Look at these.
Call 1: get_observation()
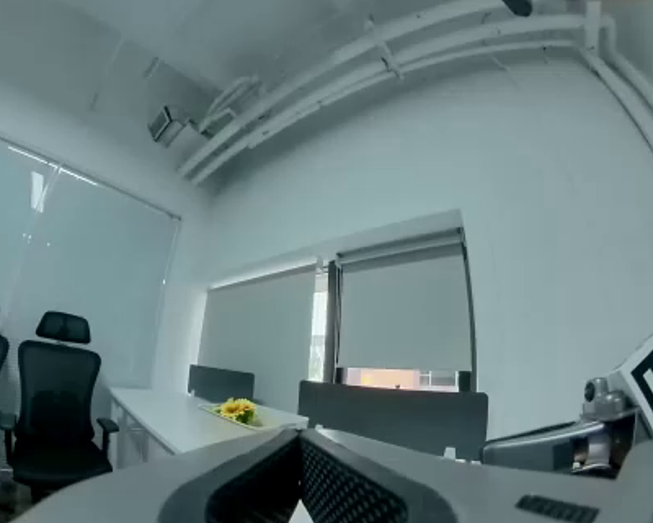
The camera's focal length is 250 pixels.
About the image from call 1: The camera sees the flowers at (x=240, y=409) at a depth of 0.72 metres.
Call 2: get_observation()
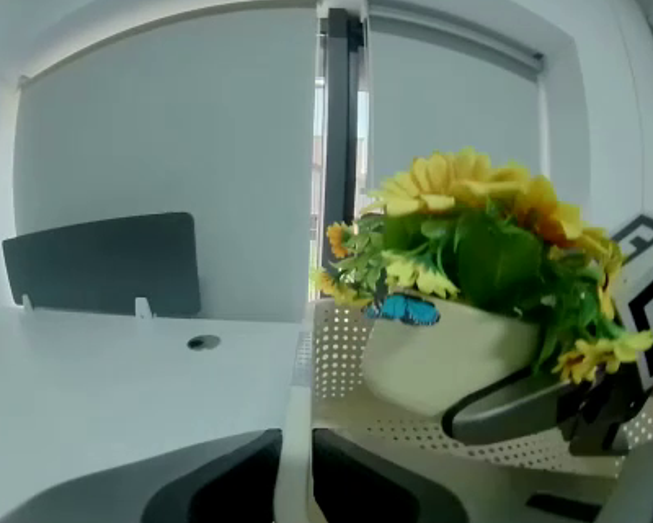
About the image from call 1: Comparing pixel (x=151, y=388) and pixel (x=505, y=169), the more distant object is pixel (x=151, y=388).
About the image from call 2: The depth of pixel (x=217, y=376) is 0.32 metres.
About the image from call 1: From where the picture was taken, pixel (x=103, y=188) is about 1.56 metres away.
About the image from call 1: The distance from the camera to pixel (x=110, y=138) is 1.65 metres.
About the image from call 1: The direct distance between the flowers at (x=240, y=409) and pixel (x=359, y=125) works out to 1.82 metres.
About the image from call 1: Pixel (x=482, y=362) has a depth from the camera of 0.78 metres.
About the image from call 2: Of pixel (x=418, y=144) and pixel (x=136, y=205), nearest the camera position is pixel (x=136, y=205).
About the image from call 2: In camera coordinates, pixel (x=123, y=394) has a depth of 0.24 metres.
